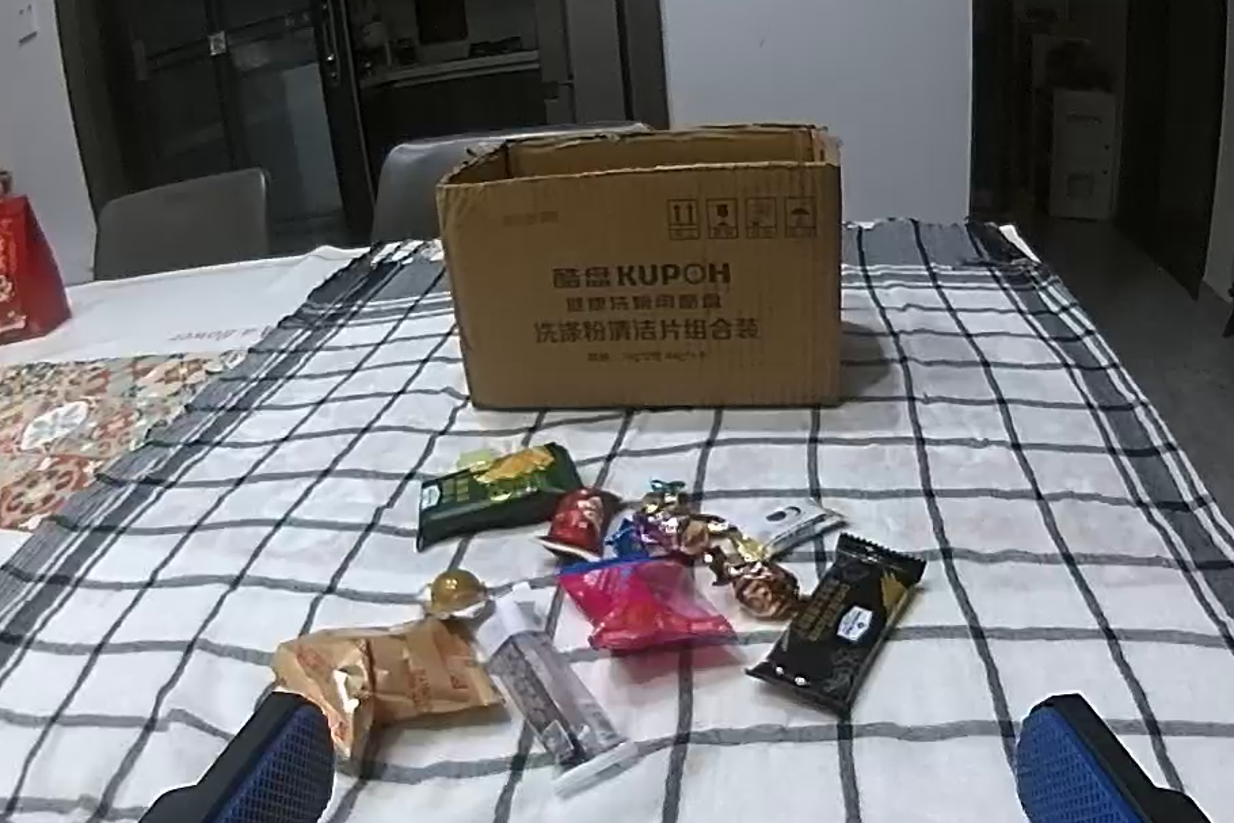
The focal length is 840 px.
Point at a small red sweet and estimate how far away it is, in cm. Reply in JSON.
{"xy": [581, 522], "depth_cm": 39.8}
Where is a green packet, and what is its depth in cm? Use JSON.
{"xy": [498, 487], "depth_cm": 43.0}
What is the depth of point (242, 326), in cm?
76.0
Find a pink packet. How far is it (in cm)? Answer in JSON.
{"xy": [644, 605], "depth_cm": 32.9}
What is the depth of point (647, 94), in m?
1.56
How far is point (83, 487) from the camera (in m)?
0.50
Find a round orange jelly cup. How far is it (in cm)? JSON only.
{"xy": [457, 593], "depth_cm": 36.0}
